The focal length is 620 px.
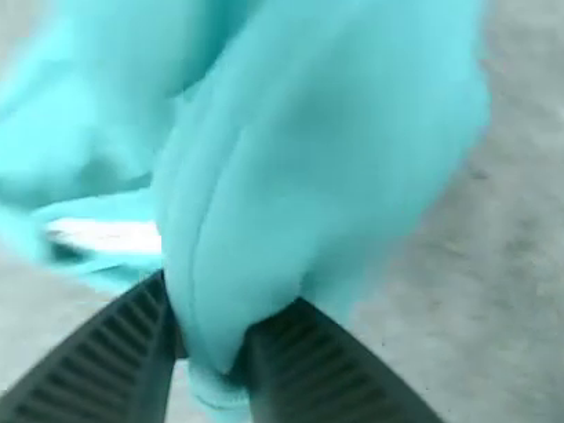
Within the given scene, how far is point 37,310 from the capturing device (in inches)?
10.33

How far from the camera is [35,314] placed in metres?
0.263

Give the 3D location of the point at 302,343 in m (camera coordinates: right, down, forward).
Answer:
(0.004, 0.023, 0.112)

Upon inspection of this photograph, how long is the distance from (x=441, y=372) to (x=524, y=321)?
0.113 feet

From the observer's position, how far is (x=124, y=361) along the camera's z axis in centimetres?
10.1

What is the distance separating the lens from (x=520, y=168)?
216 millimetres

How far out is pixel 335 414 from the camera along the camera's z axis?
9.3cm

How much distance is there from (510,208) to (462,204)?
0.016m

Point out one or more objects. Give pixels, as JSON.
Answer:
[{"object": "teal shirt", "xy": [279, 115]}]

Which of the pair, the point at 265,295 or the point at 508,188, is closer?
the point at 265,295

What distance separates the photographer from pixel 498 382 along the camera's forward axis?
0.755 feet

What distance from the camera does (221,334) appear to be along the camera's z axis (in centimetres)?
12.5

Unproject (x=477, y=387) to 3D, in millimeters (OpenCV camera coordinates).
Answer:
(70, 63, 232)

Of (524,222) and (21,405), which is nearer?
(21,405)

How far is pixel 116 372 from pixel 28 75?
0.532 ft

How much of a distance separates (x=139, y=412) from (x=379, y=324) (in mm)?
153

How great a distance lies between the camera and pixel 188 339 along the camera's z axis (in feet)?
0.418

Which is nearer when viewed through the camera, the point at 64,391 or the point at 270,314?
the point at 64,391
